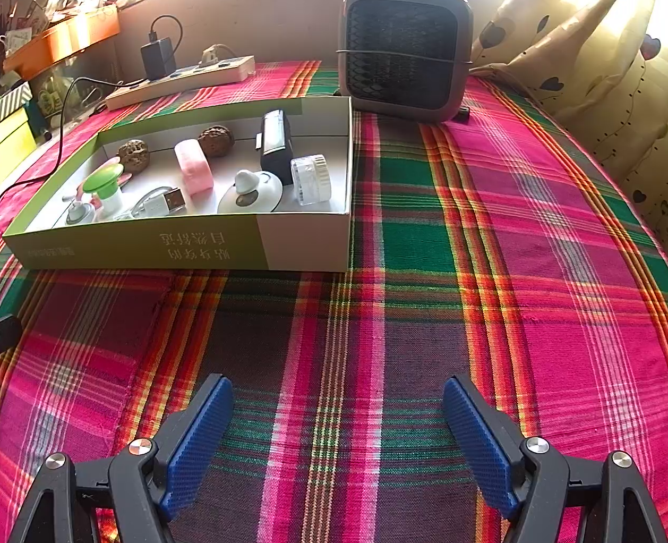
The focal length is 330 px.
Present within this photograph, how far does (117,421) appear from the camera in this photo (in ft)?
0.344

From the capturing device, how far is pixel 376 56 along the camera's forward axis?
0.779ft

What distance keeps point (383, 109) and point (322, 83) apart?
14.1 centimetres

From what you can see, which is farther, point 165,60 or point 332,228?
point 165,60

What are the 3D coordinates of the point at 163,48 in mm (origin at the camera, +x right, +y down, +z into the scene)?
(-261, -352, 369)

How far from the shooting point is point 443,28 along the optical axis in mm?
201

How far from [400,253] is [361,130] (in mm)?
147

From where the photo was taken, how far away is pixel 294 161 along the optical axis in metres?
0.170

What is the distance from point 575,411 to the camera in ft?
0.338

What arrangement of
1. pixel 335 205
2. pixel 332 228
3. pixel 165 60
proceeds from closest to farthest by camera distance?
pixel 332 228 < pixel 335 205 < pixel 165 60

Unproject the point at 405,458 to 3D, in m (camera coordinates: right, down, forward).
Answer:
(0.025, 0.065, 0.099)

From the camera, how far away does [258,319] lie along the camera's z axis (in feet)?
0.457

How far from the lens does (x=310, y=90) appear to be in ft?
1.133

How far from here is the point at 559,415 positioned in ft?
0.339

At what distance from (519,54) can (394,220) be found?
0.457 meters

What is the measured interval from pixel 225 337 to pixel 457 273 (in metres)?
0.113

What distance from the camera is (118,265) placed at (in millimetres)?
155

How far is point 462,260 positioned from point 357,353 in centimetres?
7.6

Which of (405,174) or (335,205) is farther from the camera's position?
(405,174)

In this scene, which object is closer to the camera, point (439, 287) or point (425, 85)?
point (439, 287)

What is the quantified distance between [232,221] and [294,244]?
0.093 feet

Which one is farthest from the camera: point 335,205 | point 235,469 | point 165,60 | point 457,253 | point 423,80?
point 165,60

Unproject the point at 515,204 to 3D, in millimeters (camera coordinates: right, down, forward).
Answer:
(123, -48, 195)
